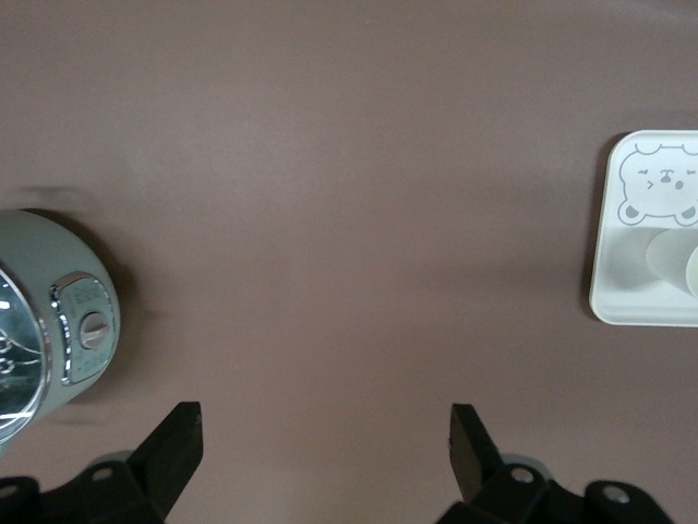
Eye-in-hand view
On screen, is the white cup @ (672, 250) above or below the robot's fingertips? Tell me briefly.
The white cup @ (672, 250) appears above the robot's fingertips in the photo.

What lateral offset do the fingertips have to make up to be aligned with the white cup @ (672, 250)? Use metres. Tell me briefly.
About 0.34 m to the right.

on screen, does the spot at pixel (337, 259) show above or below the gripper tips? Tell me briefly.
The spot at pixel (337, 259) appears above the gripper tips in the picture.

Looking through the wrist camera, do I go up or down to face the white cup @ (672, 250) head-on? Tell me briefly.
Up, in the camera frame.

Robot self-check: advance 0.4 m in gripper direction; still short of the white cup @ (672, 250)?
no

